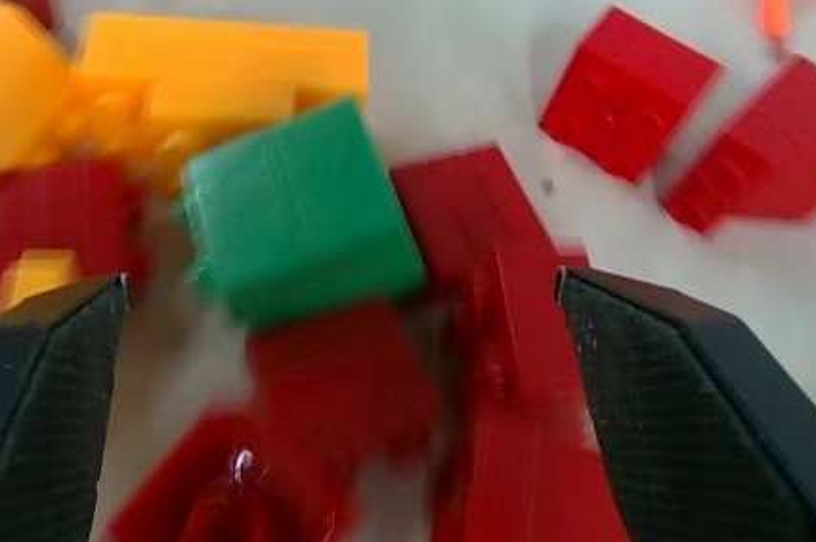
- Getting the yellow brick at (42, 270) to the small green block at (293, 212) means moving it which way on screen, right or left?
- right
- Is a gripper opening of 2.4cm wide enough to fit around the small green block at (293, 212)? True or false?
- false
